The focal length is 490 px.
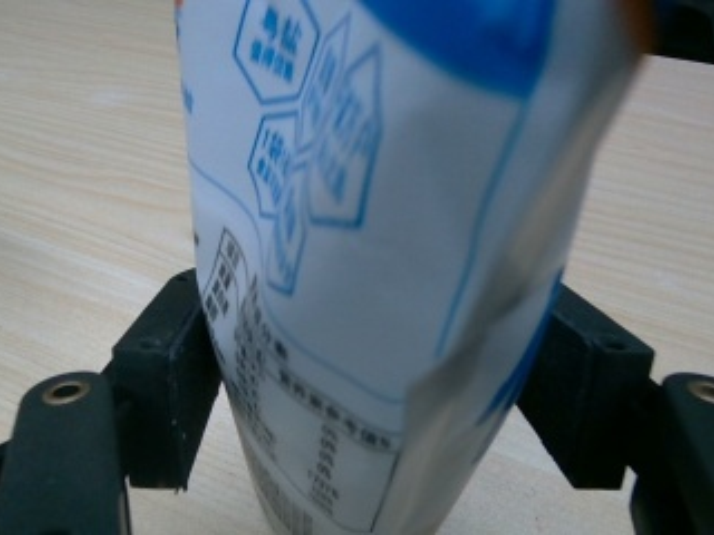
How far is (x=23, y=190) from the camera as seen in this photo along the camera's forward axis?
24.3 centimetres

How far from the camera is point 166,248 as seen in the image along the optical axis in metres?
0.221

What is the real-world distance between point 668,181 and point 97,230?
1.028ft

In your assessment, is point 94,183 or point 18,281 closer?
point 18,281

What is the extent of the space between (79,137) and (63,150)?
0.049 ft

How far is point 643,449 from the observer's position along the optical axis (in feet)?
0.221

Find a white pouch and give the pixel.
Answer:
(369,277)

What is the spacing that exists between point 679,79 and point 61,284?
1.494ft

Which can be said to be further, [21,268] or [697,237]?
[697,237]

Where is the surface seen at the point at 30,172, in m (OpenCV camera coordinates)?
(-0.182, -0.053, 0.254)

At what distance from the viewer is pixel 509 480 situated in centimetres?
16.2

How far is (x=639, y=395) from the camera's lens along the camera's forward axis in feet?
0.232

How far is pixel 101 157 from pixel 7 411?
16.0 centimetres

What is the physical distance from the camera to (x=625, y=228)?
0.259 metres

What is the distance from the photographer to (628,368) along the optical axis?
0.070 metres

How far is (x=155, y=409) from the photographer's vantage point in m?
0.066

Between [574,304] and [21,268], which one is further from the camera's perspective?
[21,268]

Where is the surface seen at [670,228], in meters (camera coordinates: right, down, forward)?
(0.160, -0.020, 0.261)
